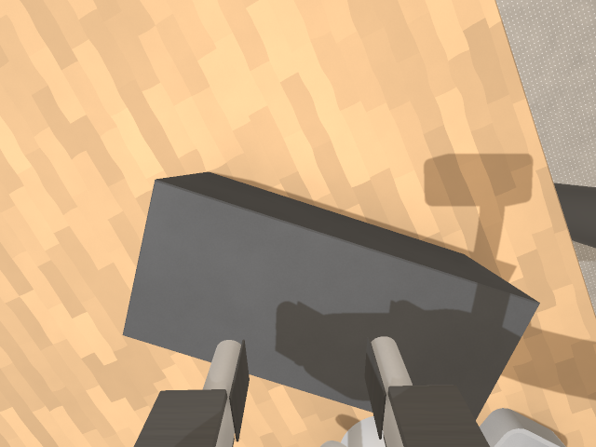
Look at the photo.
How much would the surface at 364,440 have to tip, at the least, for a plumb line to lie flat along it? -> 3°
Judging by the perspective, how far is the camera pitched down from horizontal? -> 77°
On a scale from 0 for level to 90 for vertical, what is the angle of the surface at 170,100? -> 0°
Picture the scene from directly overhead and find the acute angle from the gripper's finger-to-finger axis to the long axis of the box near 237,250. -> 19°
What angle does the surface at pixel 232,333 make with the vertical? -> 90°
